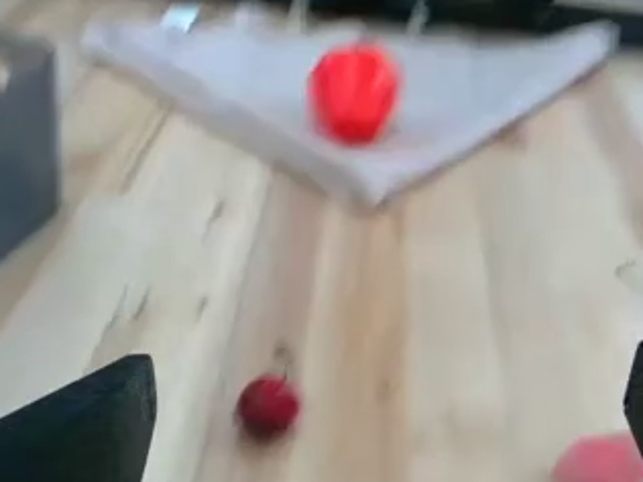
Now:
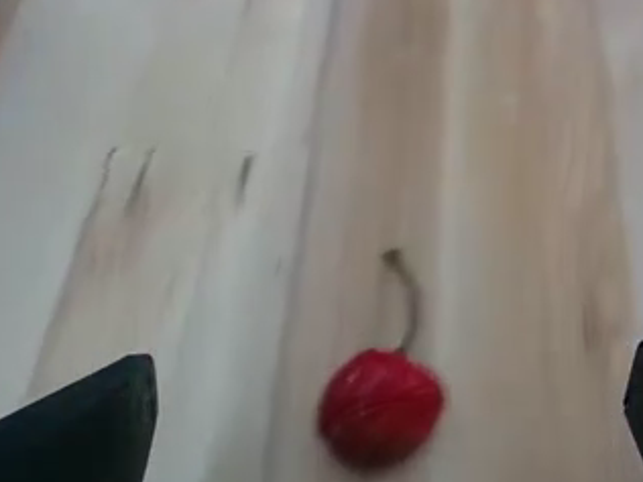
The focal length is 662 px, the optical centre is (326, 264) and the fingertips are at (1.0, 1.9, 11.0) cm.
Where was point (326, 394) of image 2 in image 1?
[242, 399]
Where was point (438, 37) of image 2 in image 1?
[315, 249]
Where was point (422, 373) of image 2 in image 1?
[293, 390]
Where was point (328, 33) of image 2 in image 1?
[254, 243]
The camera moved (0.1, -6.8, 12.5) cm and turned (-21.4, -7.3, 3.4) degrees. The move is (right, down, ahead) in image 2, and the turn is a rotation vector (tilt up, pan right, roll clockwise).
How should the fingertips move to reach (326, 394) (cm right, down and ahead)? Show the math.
Same point in image 1: (242, 399)
Lens distortion: small
Without the rotation = (242, 399) rotated by (21.4, 7.3, -3.4) degrees = (329, 151)
Shift in y = 151 - 394 = -243 px
Pixels from centre = 151 - 264 = -113 px
Depth = (focal length × move down - pixels from centre × move ahead) / shift = (662 × (-6.8) - (-113) × 12.5) / (-243) = (-4501.6 - (-1412.5)) / (-243) = -3089.1 / (-243) = 12.7 cm
Right of the camera = (x - centre x) × depth / focal length = (326 - 326) × 12.7 / 662 = 0.0 cm
Down from the camera = (y - centre y) × depth / focal length = (394 - 264) × 12.7 / 662 = 2.5 cm
Offset = (right, down, depth) - fingertips = (0.0, 2.5, 12.7) - (1.0, 1.9, 11.0) = (-1.0, 0.6, 1.7) cm
Between the fingers? maybe
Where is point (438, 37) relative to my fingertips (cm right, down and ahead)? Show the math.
Same point in image 1: (315, 249)
Lens distortion: small
Without the rotation = (315, 249) rotated by (21.4, 7.3, -3.4) degrees = (394, -16)
Shift in y = -16 - 37 = -53 px
Pixels from centre = -16 - 264 = -280 px
Depth = (focal length × move down - pixels from centre × move ahead) / shift = (662 × (-6.8) - (-280) × 12.5) / (-53) = (-4501.6 - (-3500)) / (-53) = -1001.6 / (-53) = 18.9 cm
Right of the camera = (x - centre x) × depth / focal length = (438 - 326) × 18.9 / 662 = 3.2 cm
Down from the camera = (y - centre y) × depth / focal length = (37 - 264) × 18.9 / 662 = -6.5 cm
Offset = (right, down, depth) - fingertips = (3.2, -6.5, 18.9) - (1.0, 1.9, 11.0) = (2.2, -8.4, 7.9) cm
Between the fingers? no
